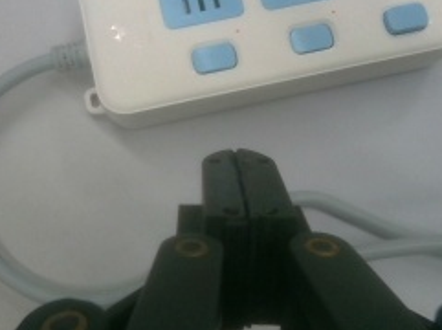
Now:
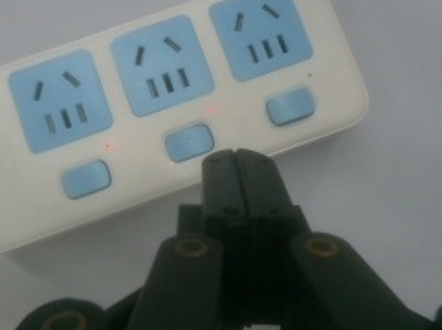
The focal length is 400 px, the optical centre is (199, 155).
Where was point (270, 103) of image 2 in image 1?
[387, 14]
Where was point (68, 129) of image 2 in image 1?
[202, 11]
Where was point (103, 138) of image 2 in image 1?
[234, 24]
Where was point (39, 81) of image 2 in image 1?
out of view
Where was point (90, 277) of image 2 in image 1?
[189, 166]
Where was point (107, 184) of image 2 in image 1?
[233, 64]
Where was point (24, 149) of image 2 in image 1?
[160, 24]
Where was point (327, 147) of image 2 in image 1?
[419, 77]
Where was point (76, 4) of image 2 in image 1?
out of view
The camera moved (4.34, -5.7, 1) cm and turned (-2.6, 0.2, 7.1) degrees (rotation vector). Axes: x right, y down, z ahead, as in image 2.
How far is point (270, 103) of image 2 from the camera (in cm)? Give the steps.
Same point in image 1: (387, 14)
Lens distortion: small
Without the rotation = (387, 14) rotated by (2.6, -0.2, -7.1) degrees = (368, -29)
Disparity in y = -29 - 103 = -132 px
Pixels from centre = -29 - 155 = -184 px
Depth = (focal length * move down - pixels from centre * move ahead) / disparity = (400 * (-5.7) - (-184) * 1) / (-132) = (-2280 - (-184)) / (-132) = -2096 / (-132) = 15.9 cm
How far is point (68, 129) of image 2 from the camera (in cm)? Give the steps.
Same point in image 1: (202, 11)
Lens distortion: small
Without the rotation = (202, 11) rotated by (2.6, -0.2, -7.1) degrees = (181, -9)
Disparity in y = -9 - 129 = -138 px
Pixels from centre = -9 - 155 = -164 px
Depth = (focal length * move down - pixels from centre * move ahead) / disparity = (400 * (-5.7) - (-164) * 1) / (-138) = (-2280 - (-164)) / (-138) = -2116 / (-138) = 15.3 cm
